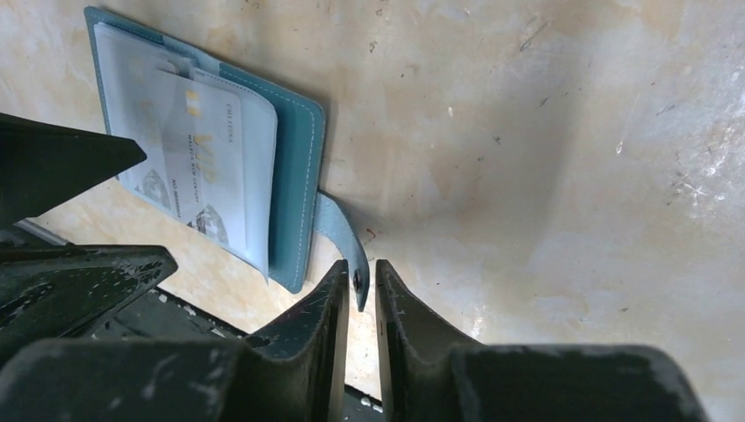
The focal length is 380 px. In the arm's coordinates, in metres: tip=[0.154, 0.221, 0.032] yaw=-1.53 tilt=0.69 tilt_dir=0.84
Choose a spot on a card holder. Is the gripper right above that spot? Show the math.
Card holder: pixel (303, 210)
Going straight down, the gripper lands at: (388, 243)
Offset right in the picture ~ -0.043 m
Offset up in the picture ~ 0.009 m
Picture right, in the arm's axes = (cos(yaw), sin(yaw)) = (cos(-1.53), sin(-1.53)) = (0.041, -0.999)
Picture up, in the arm's axes = (-sin(yaw), cos(yaw)) = (0.999, 0.041)
Move = offset right * picture right + offset up * picture up = -0.043 * (0.041, -0.999) + 0.009 * (0.999, 0.041) = (0.007, 0.043) m
Target = tip + move = (0.154, 0.221) + (0.007, 0.043) = (0.161, 0.264) m
Length of the move = sqrt(0.007**2 + 0.043**2) = 0.044 m
Lined up (within 0.02 m)? 0.044 >= 0.02, so no
